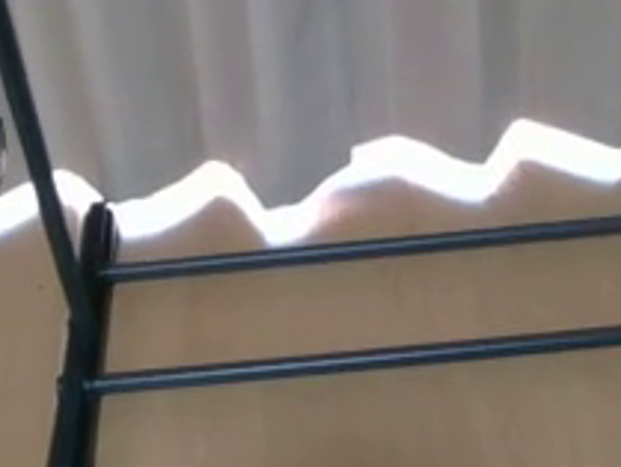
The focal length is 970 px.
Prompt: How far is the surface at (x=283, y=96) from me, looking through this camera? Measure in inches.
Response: Roughly 42.8 in.

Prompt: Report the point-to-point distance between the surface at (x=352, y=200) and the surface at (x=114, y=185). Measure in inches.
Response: Best guess: 11.6 in.

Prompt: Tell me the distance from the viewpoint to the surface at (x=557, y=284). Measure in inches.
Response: I'd say 42.8 in.

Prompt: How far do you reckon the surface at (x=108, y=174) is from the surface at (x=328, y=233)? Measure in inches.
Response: The distance is about 11.0 in.

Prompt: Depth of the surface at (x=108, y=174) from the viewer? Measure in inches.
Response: Around 46.5 in.

